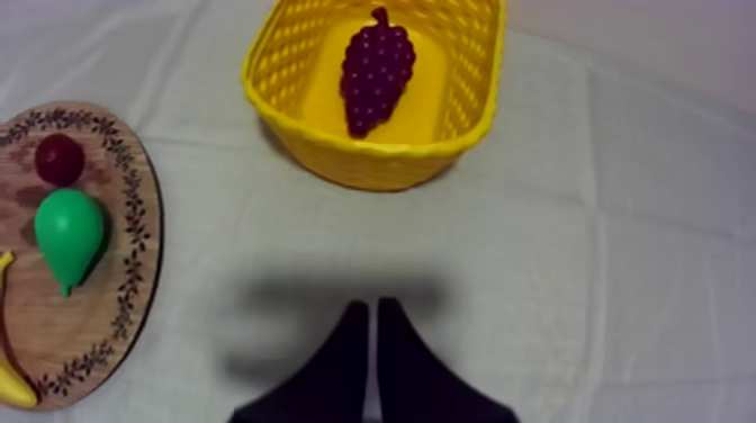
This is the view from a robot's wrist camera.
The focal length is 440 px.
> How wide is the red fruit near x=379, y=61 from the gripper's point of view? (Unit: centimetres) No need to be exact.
6 cm
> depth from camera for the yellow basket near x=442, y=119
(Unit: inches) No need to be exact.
16 in
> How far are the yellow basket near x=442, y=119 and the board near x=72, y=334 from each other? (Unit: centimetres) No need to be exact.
39 cm
